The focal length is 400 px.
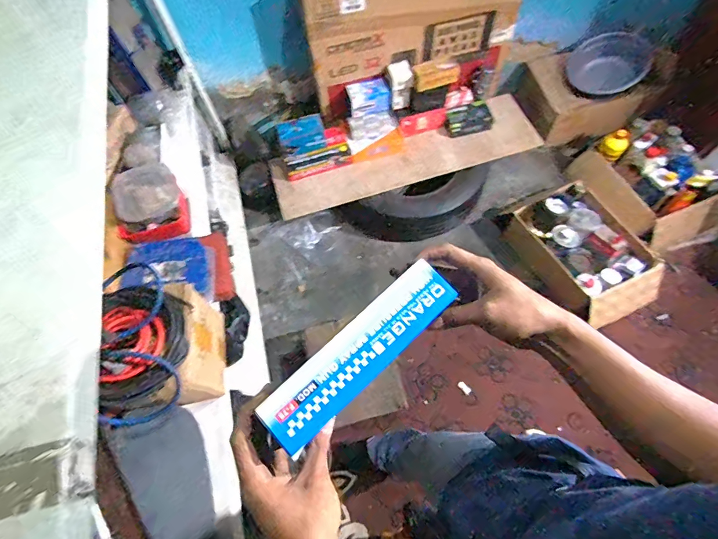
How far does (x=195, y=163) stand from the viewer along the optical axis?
3.929 ft

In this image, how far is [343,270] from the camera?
1.69m

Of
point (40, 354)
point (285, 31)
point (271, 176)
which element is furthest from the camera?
point (271, 176)

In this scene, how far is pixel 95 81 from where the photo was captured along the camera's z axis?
674mm

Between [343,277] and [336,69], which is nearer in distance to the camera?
[336,69]

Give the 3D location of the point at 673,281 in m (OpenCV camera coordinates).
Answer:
(1.113, 0.044, 1.443)

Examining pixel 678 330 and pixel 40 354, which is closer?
pixel 40 354

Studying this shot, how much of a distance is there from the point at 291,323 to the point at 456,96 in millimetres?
1096

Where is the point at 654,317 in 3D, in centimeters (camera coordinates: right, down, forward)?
(108.8, 17.8, 149.9)

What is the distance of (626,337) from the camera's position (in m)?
1.53

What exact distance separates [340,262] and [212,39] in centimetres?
93.6

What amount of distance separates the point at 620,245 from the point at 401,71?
997 mm

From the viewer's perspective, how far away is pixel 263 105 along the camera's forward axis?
5.312 feet

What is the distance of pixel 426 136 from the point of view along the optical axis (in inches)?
62.93

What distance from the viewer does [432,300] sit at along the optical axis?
391 millimetres

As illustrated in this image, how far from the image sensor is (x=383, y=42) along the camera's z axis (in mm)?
1399

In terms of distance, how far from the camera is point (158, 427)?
2.438 feet

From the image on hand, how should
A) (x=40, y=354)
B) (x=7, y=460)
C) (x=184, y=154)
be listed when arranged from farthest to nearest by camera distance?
(x=184, y=154), (x=40, y=354), (x=7, y=460)

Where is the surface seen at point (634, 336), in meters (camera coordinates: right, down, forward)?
(1.026, 0.248, 1.516)

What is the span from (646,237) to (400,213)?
3.293 feet

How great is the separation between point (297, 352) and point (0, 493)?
1.03m

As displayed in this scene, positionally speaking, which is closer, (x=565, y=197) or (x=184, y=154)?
(x=184, y=154)

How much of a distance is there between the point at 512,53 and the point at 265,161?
1.05 meters
